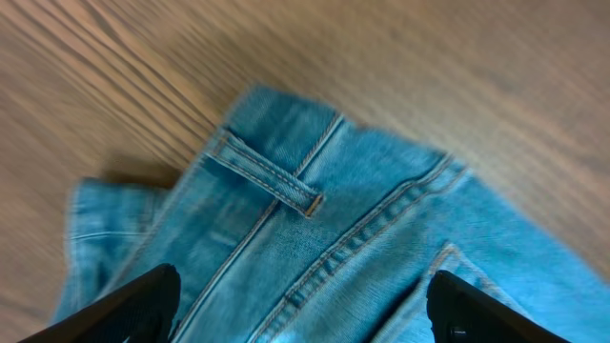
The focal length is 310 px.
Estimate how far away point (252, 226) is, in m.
0.177
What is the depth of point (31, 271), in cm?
18.5
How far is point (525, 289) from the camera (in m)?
0.184
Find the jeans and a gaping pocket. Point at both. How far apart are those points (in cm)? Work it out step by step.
Jeans: at (315, 217), depth ~ 17.8 cm
Gaping pocket: at (407, 325), depth ~ 18.0 cm
Difference in the image plane ~ 8.4 cm
Depth difference = 18.0 - 17.8 = 0.2 cm
Straight-line distance = sqrt(difference in the image plane**2 + depth difference**2) = sqrt(8.4**2 + 0.2**2) = 8.4 cm
